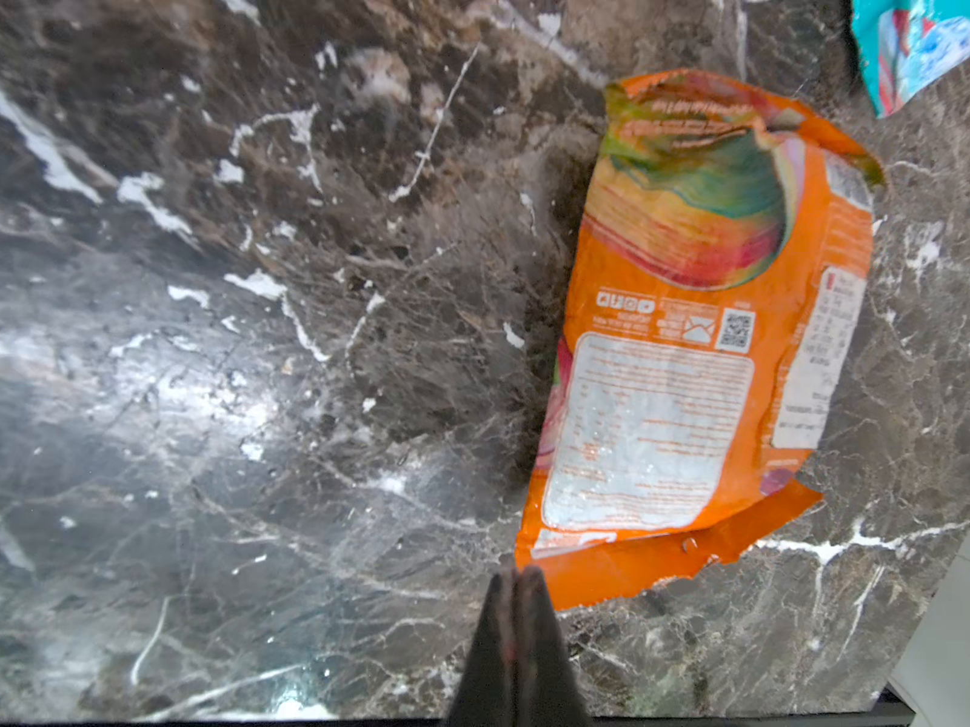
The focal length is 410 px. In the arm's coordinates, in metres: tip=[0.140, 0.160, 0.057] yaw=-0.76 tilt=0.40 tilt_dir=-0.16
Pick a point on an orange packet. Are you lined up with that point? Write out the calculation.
Orange packet: pixel (680, 352)
Spot straight below the gripper: (464, 478)
Error right in the picture: about 0.058 m
Error up in the picture: about 0.045 m
Picture right, in the arm's axes = (cos(yaw), sin(yaw)) = (cos(-0.76), sin(-0.76)) = (0.725, -0.689)
Picture up, in the arm's axes = (-sin(yaw), cos(yaw)) = (0.689, 0.725)
Move = error right * picture right + error up * picture up = 0.058 * (0.725, -0.689) + 0.045 * (0.689, 0.725) = (0.073, -0.007) m
New position = tip + move = (0.140, 0.160) + (0.073, -0.007) = (0.213, 0.153) m
Distance to move = sqrt(0.073^2 + (-0.007)^2) = 0.073 m
Lined up (within 0.02 m)? 0.073 >= 0.02, so no
